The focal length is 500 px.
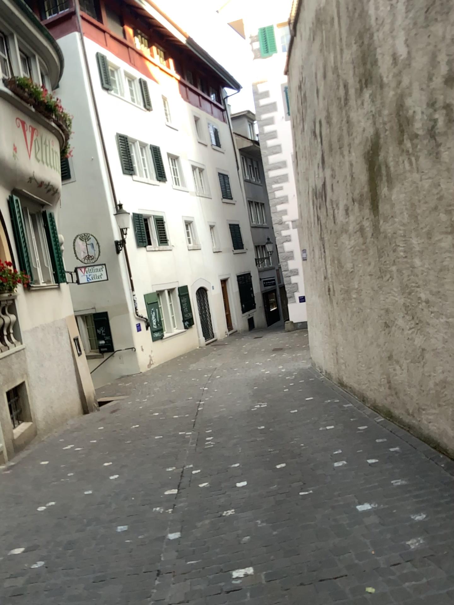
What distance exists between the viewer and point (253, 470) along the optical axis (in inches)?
180

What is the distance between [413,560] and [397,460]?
1.62 metres

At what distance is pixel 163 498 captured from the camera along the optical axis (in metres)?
4.24

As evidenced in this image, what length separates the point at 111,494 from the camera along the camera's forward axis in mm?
4586

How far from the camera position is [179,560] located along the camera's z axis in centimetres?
302

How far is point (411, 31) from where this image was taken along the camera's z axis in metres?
3.63

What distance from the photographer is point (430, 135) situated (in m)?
3.48

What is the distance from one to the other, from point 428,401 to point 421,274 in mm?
1086

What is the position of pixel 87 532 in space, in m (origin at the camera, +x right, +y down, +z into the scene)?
(-1.03, 1.75, 3.73)

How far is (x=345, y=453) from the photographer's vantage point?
4535mm

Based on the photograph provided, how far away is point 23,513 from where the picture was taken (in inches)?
171

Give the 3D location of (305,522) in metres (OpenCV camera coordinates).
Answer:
(0.51, 1.46, 3.23)

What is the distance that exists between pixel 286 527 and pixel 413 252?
7.75ft

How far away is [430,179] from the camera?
358 cm

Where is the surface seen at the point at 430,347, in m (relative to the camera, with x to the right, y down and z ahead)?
(1.67, 0.42, 4.09)
